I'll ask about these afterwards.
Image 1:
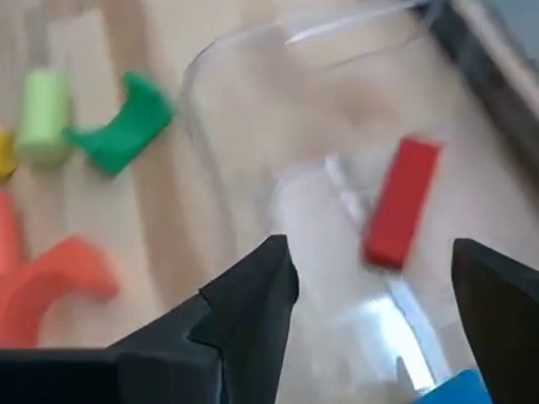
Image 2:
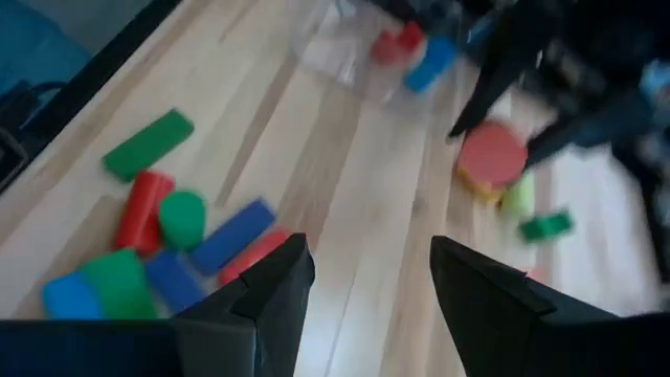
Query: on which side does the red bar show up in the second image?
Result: Left.
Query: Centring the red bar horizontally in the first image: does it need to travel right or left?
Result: Left.
